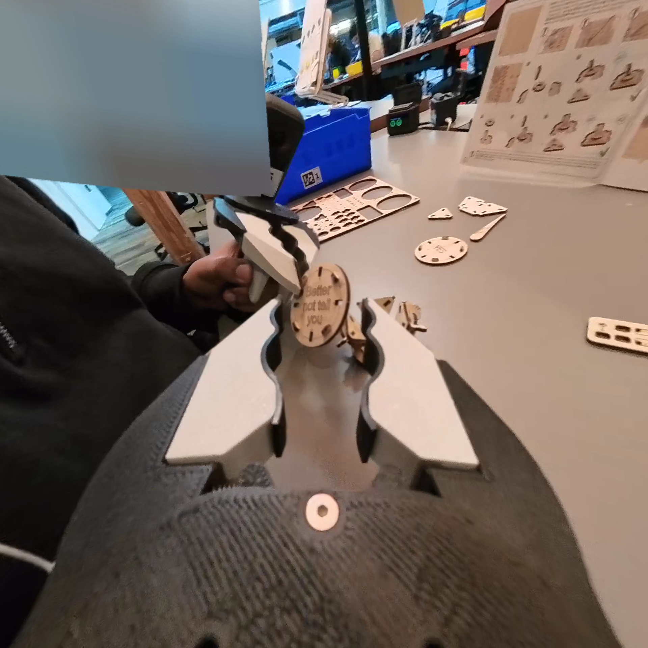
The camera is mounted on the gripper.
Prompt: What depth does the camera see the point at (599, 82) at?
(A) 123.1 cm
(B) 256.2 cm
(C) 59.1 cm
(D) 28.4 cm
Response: D

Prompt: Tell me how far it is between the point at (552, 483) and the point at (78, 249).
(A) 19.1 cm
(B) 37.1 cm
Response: B

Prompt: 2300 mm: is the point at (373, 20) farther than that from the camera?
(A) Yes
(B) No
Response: A

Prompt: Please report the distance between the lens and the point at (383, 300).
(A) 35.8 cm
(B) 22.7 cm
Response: B

